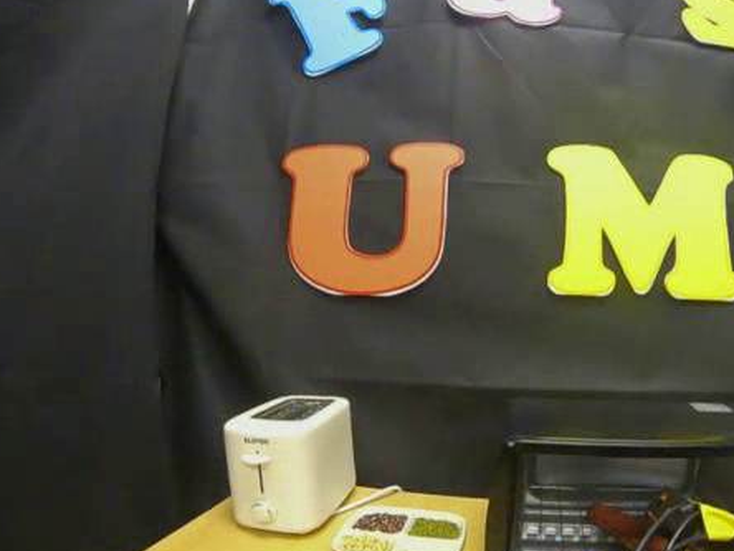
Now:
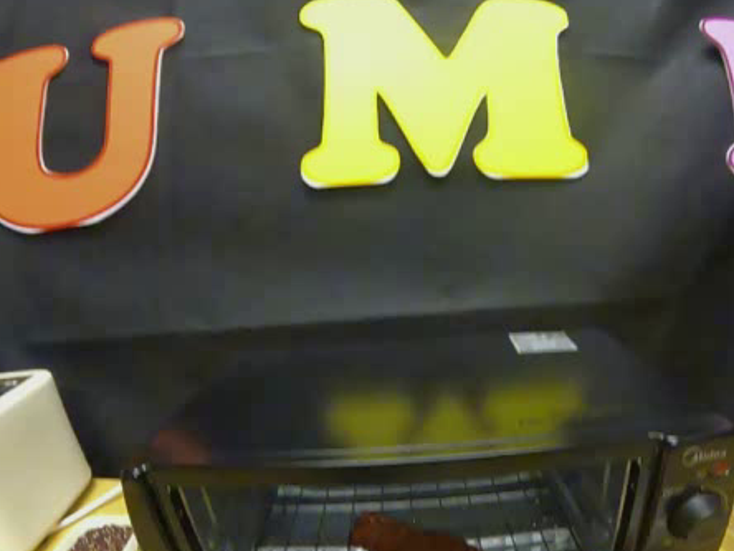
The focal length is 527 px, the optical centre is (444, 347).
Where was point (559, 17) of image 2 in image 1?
[727, 172]
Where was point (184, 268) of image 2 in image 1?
[457, 339]
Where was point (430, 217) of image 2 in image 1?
[631, 322]
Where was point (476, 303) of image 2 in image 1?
[662, 386]
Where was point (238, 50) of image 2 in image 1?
[503, 180]
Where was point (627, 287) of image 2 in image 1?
out of view
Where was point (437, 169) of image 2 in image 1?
[640, 289]
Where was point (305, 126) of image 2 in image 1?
[551, 247]
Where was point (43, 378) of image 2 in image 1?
[343, 402]
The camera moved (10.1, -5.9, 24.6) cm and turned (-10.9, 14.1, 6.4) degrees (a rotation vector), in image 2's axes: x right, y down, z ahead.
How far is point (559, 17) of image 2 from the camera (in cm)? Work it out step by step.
In image 1: (727, 172)
Lens distortion: too large to triangulate
Depth: about 53.3 cm
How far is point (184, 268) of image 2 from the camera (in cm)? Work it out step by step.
In image 1: (457, 339)
Lens distortion: too large to triangulate
Depth: about 52.8 cm
